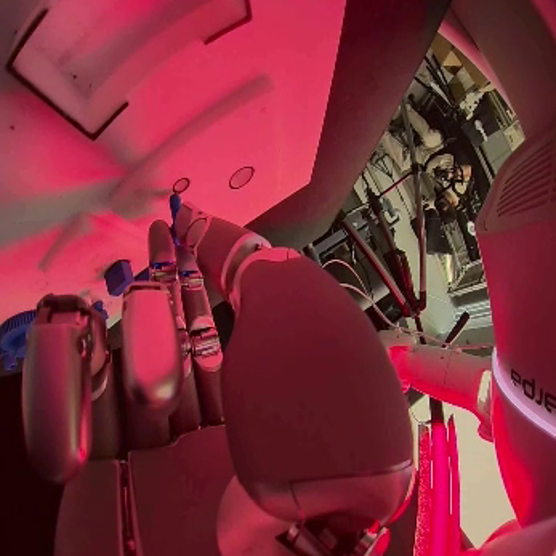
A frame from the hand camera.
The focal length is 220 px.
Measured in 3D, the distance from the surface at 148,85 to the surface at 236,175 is 0.092 m.
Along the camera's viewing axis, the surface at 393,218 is 1.445 m out.
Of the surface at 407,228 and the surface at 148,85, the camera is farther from the surface at 407,228.
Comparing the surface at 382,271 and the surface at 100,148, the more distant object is the surface at 382,271.
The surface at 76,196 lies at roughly 0.081 m from the camera.
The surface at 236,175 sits 0.158 m from the camera.
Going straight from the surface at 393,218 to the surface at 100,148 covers 1.671 m.
